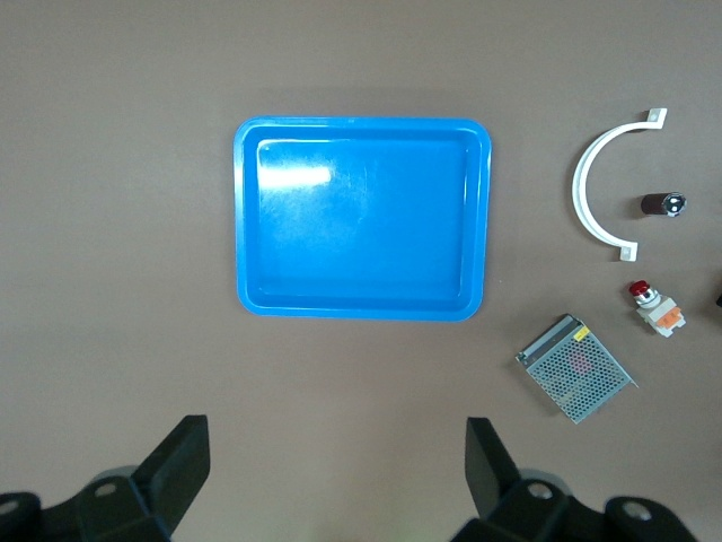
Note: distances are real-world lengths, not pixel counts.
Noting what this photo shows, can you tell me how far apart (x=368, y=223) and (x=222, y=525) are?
52.7 centimetres

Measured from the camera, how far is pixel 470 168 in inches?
22.70

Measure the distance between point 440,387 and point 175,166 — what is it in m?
0.487

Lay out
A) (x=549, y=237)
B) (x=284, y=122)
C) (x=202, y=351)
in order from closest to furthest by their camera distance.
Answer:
(x=284, y=122) → (x=549, y=237) → (x=202, y=351)

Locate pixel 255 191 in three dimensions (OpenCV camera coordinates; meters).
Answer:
(-0.148, -0.115, 0.595)

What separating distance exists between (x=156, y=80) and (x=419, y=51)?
351 millimetres

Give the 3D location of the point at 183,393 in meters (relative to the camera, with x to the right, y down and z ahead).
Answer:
(-0.271, 0.176, 0.651)

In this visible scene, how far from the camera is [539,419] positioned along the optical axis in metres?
0.641

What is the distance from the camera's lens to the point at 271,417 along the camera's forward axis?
25.70 inches

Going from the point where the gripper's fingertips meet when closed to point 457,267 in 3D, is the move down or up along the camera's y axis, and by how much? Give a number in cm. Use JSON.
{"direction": "up", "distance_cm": 7.5}

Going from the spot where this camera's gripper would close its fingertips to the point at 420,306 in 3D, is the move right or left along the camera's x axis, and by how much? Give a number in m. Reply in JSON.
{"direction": "right", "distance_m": 0.087}

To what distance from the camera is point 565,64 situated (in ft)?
1.841

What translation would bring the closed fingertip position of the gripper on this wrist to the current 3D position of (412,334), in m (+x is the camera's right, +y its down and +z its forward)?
(0.079, 0.022, 0.462)

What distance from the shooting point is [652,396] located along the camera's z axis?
630 mm

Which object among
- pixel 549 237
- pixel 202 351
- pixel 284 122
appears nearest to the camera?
pixel 284 122

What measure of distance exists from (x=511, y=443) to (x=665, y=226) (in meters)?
0.374

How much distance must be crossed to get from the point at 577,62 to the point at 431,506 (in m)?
0.662

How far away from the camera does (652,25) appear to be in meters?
0.550

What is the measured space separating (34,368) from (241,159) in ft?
1.489

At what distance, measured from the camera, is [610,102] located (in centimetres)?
56.7

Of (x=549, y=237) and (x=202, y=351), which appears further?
(x=202, y=351)

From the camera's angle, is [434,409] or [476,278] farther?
[434,409]

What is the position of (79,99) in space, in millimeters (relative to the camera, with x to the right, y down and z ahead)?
(-386, -238, 587)

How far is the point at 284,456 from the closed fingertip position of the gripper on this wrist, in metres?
0.553

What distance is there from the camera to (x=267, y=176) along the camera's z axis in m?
0.596

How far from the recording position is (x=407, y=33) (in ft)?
1.841

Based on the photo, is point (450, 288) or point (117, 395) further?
point (117, 395)
